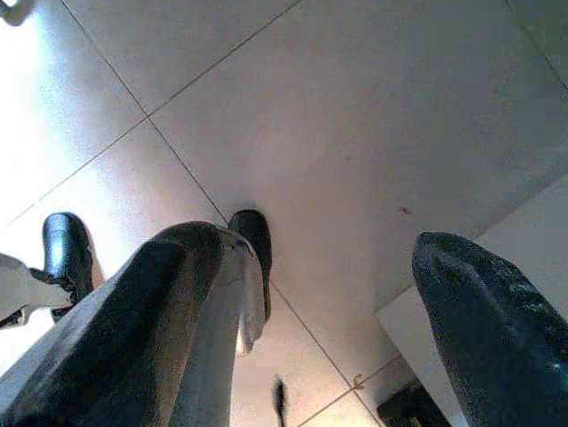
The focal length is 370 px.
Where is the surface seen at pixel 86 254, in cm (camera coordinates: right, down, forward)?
(-32.3, 6.7, 59.5)

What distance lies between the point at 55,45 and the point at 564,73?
2.676ft

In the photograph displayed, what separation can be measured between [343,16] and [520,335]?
606mm

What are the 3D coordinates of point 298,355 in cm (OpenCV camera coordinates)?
(2.5, 24.9, 64.3)

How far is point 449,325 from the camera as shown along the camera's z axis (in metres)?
0.08

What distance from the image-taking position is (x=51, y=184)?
0.59 metres

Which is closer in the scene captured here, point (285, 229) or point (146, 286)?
point (146, 286)

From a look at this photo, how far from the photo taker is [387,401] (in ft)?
2.11

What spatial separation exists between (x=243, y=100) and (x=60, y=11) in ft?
1.04

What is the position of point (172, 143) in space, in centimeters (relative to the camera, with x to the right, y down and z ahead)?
(-17.9, -11.2, 58.4)

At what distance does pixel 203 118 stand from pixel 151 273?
54.8cm

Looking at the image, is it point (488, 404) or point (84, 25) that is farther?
point (84, 25)

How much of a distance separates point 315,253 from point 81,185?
15.69 inches

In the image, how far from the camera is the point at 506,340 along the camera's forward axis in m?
0.06

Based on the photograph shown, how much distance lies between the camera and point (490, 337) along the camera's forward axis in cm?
6.8

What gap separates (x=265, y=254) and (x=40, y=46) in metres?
0.48

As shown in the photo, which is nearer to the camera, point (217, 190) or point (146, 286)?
point (146, 286)

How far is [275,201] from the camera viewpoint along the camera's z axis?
0.59 m

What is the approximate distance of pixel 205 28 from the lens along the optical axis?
568mm

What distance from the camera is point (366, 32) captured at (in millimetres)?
569

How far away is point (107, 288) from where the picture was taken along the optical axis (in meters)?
0.07
